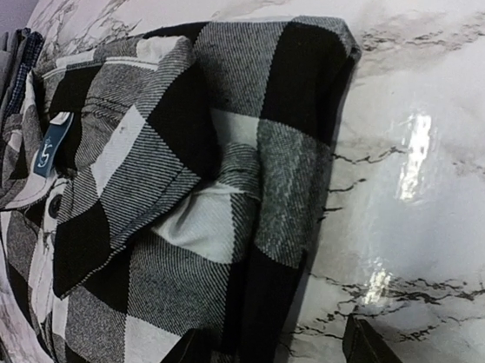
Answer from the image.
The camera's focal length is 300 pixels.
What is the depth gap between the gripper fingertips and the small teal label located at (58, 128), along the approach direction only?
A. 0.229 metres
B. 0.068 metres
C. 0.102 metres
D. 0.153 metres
B. 0.068 metres
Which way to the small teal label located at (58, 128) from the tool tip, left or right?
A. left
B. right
A. left
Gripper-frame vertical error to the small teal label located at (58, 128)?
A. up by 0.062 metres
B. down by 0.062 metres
A. up by 0.062 metres
